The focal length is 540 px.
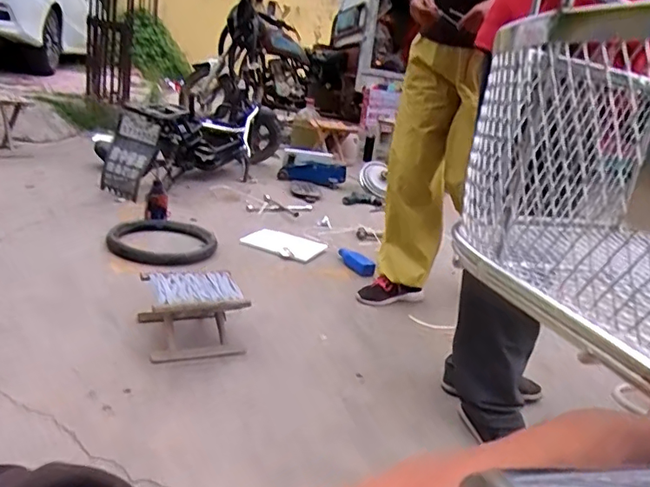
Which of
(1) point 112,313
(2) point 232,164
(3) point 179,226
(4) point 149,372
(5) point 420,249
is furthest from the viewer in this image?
(2) point 232,164

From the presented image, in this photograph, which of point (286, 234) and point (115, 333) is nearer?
point (115, 333)

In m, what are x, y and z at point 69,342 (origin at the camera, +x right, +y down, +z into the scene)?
(-0.589, 0.228, 1.240)

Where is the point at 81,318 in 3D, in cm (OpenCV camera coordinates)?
(-65.1, 20.1, 143.5)

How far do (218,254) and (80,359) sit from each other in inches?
28.20

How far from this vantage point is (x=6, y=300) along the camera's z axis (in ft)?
4.72

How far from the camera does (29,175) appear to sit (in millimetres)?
2368

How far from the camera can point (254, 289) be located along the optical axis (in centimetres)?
159.9

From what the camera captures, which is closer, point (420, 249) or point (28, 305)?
point (28, 305)

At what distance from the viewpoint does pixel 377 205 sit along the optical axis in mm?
2677

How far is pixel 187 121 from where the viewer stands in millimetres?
2454

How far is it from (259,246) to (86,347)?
0.87m

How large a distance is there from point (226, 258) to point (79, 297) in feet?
1.57

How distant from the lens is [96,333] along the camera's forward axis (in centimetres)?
132.2

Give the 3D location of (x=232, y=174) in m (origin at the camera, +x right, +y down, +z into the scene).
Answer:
(-0.495, -0.370, 2.874)

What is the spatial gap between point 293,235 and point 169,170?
712 mm

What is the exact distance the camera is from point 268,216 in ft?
7.68

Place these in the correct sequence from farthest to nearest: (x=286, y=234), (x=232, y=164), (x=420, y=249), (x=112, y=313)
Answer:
(x=232, y=164), (x=286, y=234), (x=420, y=249), (x=112, y=313)

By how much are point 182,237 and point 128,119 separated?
655 mm

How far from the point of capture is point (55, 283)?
1.54 metres

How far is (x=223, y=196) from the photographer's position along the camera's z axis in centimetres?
243.0

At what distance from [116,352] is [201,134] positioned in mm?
1536

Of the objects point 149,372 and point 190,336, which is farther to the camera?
point 190,336
